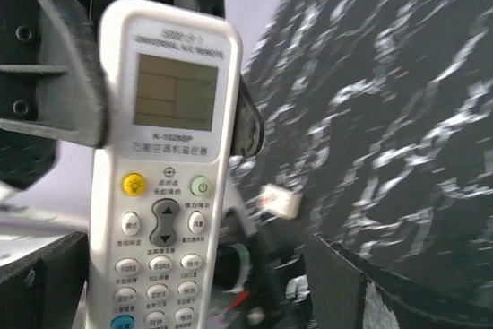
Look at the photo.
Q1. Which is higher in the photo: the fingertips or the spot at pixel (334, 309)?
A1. the fingertips

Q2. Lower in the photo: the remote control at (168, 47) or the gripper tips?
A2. the gripper tips

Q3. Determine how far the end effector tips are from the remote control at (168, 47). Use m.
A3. 0.070 m

